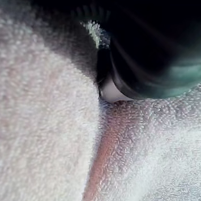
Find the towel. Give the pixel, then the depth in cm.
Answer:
[1,122], 7.0 cm

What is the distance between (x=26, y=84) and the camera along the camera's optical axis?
0.071 meters

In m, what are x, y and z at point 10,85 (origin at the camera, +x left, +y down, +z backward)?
(0.035, -0.006, -0.068)

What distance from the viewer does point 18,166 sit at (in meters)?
0.075

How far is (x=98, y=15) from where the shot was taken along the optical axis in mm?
69

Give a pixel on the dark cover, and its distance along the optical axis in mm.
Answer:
[171,20], 52 mm

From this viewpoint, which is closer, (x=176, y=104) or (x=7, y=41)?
(x=7, y=41)

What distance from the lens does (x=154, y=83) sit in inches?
2.71

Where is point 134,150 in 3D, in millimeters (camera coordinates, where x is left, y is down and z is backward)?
(-18, 26, -90)

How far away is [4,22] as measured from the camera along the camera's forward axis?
65mm

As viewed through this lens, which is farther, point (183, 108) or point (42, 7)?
point (183, 108)

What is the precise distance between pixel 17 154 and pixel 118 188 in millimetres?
54

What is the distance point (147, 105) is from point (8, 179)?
71 mm

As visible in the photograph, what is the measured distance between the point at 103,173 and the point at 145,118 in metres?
0.035

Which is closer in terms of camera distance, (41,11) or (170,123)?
(41,11)

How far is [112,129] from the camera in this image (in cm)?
8.7

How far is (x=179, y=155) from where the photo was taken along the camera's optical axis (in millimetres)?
110

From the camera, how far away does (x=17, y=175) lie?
0.244ft
